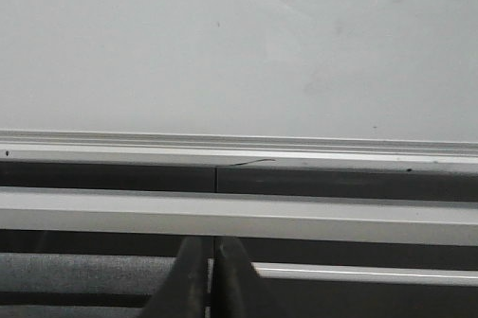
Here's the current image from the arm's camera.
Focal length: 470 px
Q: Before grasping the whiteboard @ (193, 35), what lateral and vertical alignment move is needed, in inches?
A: left: 0.2 / up: 1.6
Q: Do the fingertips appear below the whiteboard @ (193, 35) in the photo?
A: yes
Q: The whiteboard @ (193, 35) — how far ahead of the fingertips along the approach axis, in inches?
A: 4.5
